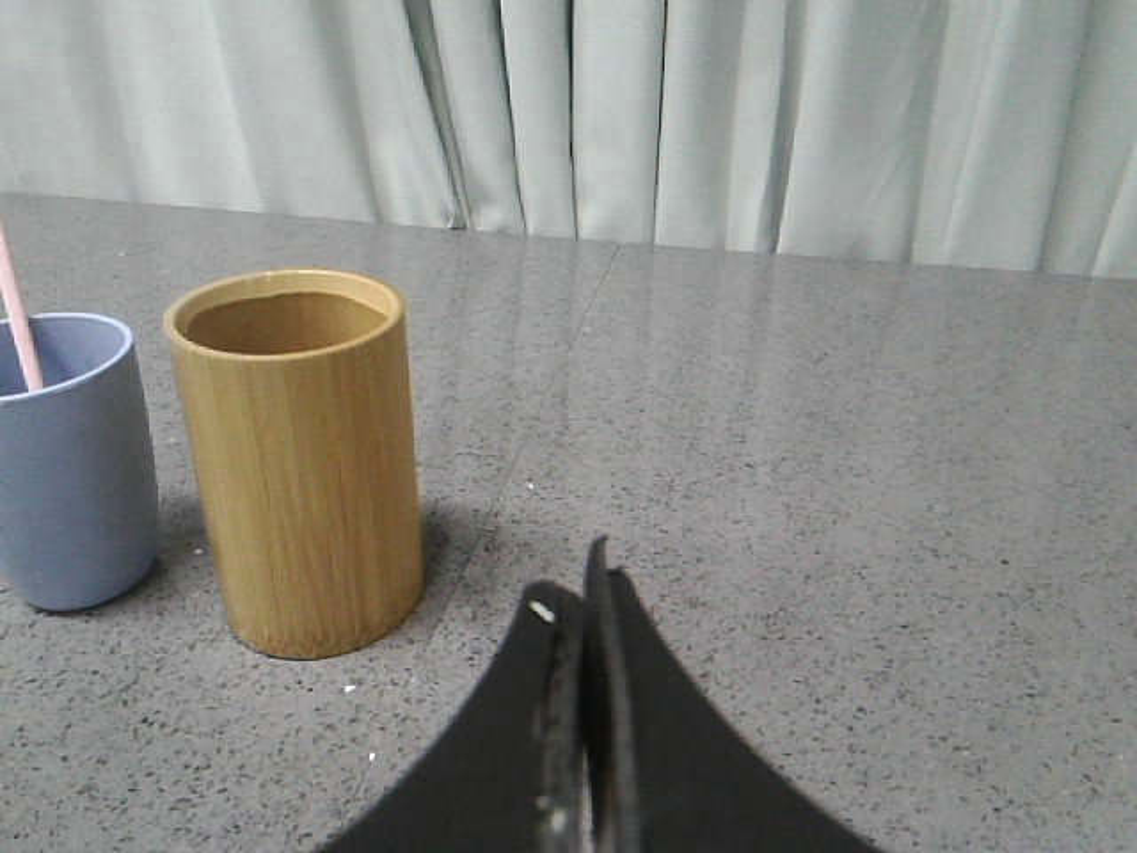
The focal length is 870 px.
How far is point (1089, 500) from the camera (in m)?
0.442
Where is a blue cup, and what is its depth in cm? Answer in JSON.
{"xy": [77, 452], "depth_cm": 32.6}
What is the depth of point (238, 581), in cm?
32.8
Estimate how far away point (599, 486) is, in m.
0.447
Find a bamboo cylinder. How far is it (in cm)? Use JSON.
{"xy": [325, 377], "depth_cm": 28.8}
